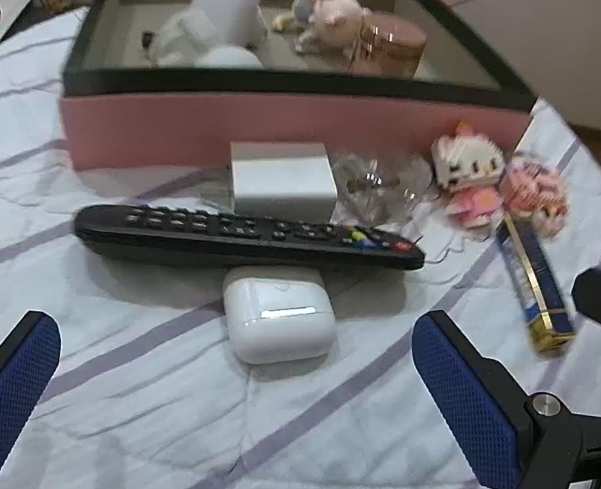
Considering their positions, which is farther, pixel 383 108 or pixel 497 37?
pixel 497 37

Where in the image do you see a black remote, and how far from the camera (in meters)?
[242, 235], 0.162 meters

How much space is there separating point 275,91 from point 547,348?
18.6 cm

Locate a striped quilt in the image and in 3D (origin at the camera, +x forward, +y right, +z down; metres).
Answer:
[173, 428], at (0.135, -0.042, 0.066)

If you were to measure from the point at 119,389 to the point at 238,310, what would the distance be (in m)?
0.05

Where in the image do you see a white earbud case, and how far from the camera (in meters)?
(278,321), 0.155 meters

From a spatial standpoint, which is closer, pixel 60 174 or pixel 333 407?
pixel 333 407

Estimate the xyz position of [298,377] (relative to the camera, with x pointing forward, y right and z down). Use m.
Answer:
(0.159, 0.000, 0.051)

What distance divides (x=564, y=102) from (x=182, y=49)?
2083 mm

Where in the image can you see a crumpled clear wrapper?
[376,179]

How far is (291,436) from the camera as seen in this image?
14.4cm

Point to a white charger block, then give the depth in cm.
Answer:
(283, 179), 19.7 cm

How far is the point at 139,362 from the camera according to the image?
0.15 metres

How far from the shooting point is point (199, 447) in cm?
13.3

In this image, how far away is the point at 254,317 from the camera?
0.15m

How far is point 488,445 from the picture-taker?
2.97 inches

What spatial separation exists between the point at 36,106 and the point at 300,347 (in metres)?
0.21

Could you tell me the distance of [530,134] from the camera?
1.017 feet

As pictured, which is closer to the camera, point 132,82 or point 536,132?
point 132,82

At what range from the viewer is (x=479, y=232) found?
0.755ft

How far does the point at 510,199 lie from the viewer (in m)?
0.24

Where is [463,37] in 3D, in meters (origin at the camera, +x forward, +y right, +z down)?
(0.293, 0.136, -0.158)
